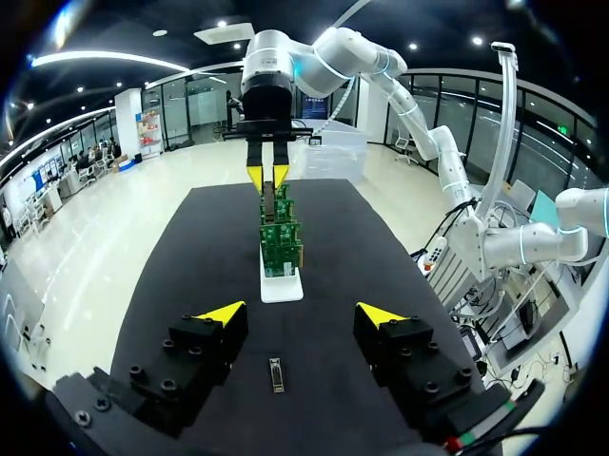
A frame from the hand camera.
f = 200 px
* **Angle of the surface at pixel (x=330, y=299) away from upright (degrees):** 90
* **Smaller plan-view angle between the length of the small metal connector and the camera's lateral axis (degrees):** 80
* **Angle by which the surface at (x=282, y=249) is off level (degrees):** 89
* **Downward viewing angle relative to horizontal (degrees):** 35
